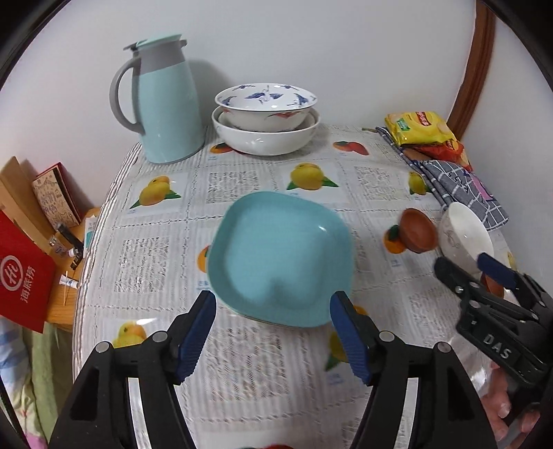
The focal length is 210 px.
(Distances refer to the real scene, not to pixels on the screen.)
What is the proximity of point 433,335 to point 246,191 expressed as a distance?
327mm

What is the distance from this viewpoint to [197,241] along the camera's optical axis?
0.822ft

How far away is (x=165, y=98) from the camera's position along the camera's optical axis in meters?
0.24

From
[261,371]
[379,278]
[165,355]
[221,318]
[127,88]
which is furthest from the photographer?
[127,88]

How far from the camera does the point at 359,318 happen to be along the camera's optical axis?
0.09m

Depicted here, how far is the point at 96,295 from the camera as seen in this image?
0.642 ft

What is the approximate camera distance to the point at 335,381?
17.0cm

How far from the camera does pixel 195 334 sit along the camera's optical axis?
0.265 feet

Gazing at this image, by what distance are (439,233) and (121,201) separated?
0.51m

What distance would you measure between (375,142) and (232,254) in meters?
0.44

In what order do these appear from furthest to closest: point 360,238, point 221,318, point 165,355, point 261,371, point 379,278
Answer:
point 360,238, point 379,278, point 221,318, point 261,371, point 165,355

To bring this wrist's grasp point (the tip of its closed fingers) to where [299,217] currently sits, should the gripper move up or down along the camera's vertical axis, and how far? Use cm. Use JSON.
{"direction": "up", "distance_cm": 6.2}

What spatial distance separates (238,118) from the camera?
0.29 m

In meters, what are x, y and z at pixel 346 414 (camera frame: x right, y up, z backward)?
(0.073, -0.172, -0.148)

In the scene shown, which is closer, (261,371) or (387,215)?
(261,371)

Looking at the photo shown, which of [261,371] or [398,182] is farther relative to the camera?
[398,182]

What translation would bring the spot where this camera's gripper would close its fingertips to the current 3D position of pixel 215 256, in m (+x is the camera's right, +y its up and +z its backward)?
(-0.055, 0.019, -0.070)

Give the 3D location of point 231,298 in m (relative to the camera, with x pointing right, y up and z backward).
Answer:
(-0.038, -0.052, -0.185)

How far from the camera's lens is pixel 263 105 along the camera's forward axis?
1.253ft

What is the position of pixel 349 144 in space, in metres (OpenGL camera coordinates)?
(0.166, 0.209, -0.408)

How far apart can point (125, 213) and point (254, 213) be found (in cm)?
20.6

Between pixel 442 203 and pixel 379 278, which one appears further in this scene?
pixel 442 203

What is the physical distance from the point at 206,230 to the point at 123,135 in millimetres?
391

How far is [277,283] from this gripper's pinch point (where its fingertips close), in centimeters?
8.6

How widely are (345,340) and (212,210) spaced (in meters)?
0.24

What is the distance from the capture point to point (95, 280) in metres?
0.21

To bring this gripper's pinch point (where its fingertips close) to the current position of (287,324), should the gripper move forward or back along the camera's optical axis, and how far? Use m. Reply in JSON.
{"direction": "forward", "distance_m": 0.039}
